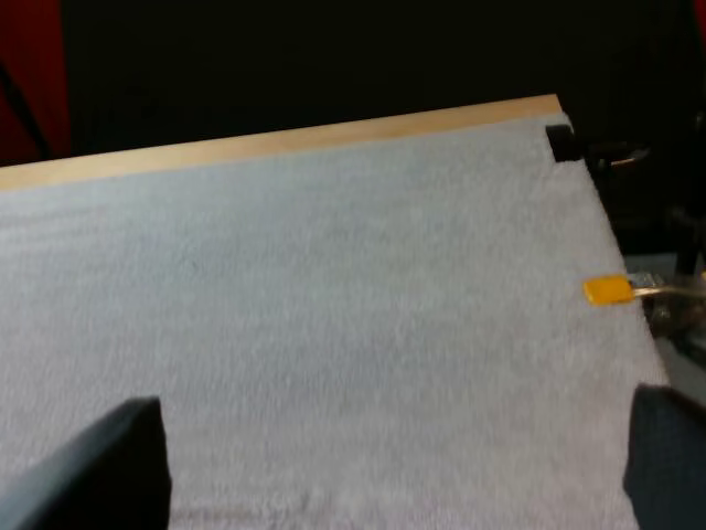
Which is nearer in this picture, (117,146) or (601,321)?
(601,321)

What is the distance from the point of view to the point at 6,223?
0.733m

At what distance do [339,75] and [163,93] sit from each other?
1.106 ft

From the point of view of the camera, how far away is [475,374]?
499 mm

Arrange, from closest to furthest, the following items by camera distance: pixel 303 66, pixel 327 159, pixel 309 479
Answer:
1. pixel 309 479
2. pixel 327 159
3. pixel 303 66

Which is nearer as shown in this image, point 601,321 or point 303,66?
point 601,321

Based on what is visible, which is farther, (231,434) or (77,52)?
(77,52)

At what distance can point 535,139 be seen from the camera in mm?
678

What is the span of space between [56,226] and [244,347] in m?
0.288

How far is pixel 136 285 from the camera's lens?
0.635m

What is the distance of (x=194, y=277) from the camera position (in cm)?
62.8

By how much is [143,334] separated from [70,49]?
2.880 feet

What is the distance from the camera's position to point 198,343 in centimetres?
58.0

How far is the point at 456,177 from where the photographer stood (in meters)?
0.657

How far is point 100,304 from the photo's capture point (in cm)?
62.8

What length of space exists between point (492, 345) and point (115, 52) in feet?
3.262

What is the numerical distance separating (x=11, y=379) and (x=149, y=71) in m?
0.754

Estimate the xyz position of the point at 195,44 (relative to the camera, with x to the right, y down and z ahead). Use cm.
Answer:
(-28.2, -39.3, 115.2)

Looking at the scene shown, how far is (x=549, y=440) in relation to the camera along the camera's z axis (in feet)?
1.467

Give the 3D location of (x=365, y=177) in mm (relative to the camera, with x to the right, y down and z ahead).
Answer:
(4, -99, 680)

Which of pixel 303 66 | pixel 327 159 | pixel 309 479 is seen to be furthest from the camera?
pixel 303 66

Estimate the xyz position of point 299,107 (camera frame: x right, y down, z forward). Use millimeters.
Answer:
(-103, -279, 1120)
